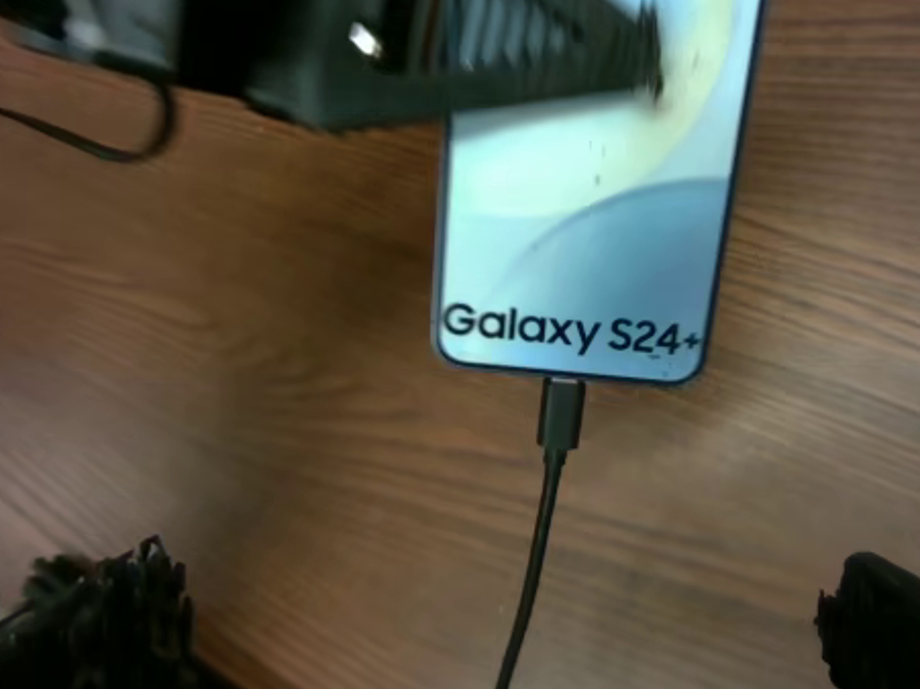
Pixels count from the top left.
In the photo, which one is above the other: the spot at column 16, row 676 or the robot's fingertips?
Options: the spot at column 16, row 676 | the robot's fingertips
the robot's fingertips
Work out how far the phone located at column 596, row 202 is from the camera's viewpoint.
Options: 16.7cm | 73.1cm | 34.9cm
16.7cm
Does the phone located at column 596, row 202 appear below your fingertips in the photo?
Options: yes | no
no
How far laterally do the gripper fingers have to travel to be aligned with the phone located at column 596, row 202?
right 1.9cm
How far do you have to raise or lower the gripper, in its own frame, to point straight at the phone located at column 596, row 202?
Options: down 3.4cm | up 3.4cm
up 3.4cm
